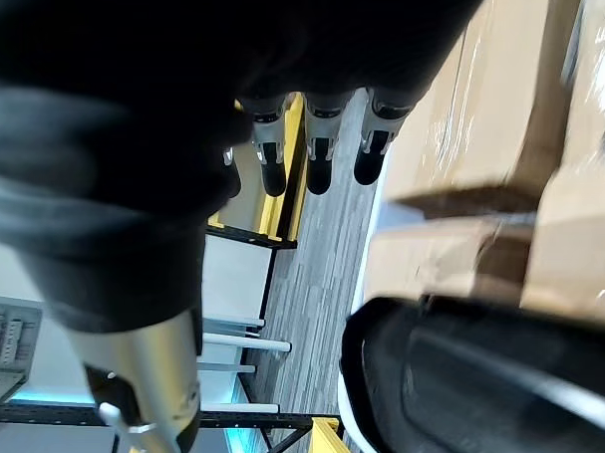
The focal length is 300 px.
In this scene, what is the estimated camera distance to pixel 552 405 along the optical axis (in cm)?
15.5

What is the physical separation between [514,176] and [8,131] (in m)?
0.26

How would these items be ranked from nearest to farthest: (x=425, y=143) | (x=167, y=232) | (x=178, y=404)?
(x=167, y=232), (x=178, y=404), (x=425, y=143)

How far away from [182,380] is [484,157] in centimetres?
26.1

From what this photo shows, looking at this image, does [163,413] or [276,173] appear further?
[276,173]

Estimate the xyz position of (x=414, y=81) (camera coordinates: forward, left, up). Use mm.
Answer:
(71, -26, 34)

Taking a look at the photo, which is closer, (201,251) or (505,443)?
(201,251)

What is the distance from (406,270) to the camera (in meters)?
0.30

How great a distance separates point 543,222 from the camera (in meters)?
0.19

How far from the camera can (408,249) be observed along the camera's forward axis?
1.008 ft

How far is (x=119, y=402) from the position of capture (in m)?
0.07

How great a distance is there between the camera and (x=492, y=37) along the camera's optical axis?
265 millimetres

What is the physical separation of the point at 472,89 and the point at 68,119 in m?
0.31

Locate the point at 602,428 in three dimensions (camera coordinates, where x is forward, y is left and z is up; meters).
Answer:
(0.134, -0.139, -0.094)

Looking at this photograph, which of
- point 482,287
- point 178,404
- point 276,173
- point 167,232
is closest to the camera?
point 167,232

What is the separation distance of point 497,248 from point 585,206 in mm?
60

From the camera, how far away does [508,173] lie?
0.727ft

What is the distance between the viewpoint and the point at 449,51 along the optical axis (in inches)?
2.69

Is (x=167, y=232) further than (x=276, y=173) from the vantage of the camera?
No

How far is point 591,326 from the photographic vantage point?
0.501 ft

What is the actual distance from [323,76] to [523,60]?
9.92 inches

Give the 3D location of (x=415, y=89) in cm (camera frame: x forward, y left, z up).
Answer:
(7.6, -2.8, 3.4)

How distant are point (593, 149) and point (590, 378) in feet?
0.41
